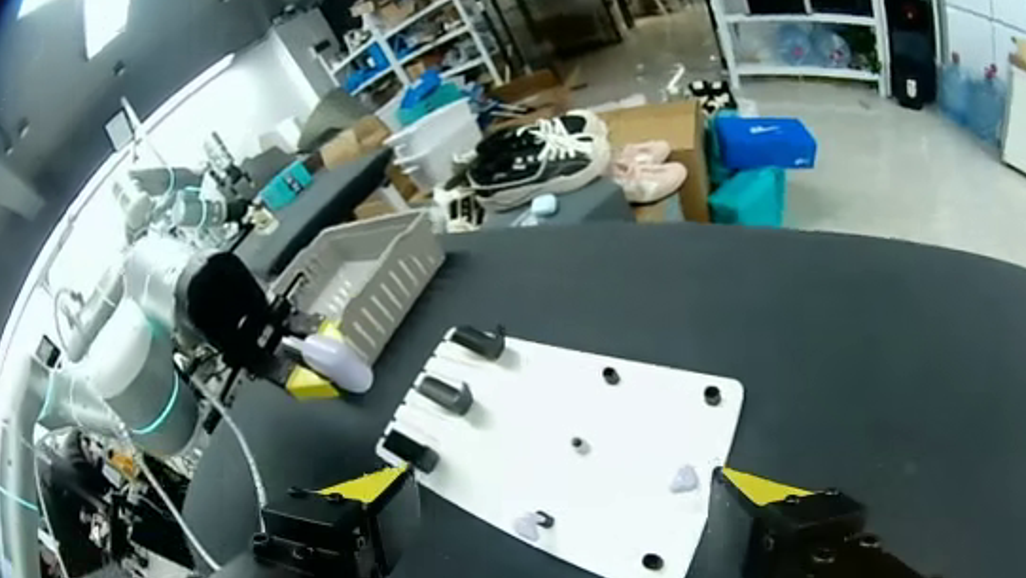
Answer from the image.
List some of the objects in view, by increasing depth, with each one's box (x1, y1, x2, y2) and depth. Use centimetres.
1. gray plastic basket: [273, 212, 445, 364], 62.5 cm
2. black sneaker: [468, 112, 610, 210], 74.2 cm
3. pink shoe: [613, 163, 687, 205], 84.2 cm
4. pink shoe: [615, 140, 670, 165], 92.9 cm
5. cardboard box: [600, 100, 710, 224], 106.6 cm
6. blue box: [708, 167, 786, 227], 107.9 cm
7. blue box: [716, 116, 816, 171], 108.5 cm
8. white plastic bin: [390, 99, 483, 191], 158.6 cm
9. cardboard box: [320, 116, 390, 169], 204.3 cm

